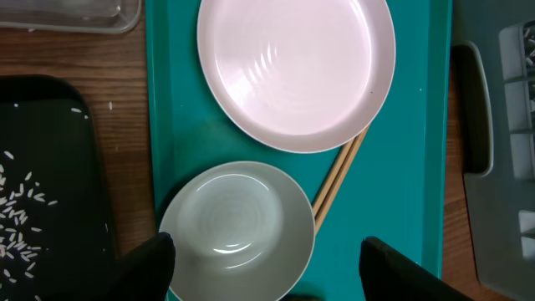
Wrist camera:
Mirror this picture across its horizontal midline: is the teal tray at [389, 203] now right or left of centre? right
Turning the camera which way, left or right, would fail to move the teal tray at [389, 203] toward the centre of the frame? left
